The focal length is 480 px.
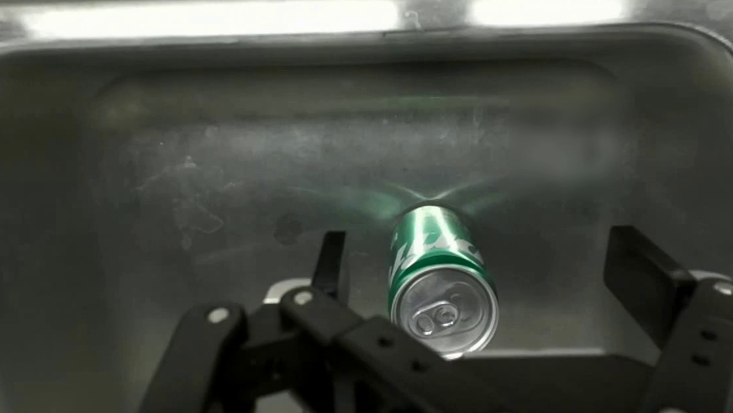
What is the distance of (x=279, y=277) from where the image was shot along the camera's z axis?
0.343 metres

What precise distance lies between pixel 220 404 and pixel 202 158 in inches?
9.93

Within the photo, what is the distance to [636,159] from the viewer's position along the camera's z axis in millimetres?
306

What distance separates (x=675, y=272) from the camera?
0.124 metres

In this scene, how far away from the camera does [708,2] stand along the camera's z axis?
17.9 cm

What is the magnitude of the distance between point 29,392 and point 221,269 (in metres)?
0.124

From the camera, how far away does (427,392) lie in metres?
0.079

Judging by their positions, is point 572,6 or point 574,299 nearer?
point 572,6

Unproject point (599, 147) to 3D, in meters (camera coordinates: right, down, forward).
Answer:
(0.153, -0.039, 0.311)

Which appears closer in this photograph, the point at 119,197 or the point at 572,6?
the point at 572,6

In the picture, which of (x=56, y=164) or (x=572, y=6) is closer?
(x=572, y=6)

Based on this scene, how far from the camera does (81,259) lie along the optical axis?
289 millimetres

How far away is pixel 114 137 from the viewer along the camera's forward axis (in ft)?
0.996

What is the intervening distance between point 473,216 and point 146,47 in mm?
222

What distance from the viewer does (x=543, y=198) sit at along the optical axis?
323 millimetres

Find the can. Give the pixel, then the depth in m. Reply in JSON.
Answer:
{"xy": [444, 276], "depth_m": 0.247}

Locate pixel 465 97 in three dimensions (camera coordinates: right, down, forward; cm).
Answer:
(6.4, -7.0, 30.7)

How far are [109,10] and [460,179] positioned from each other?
21.9 cm
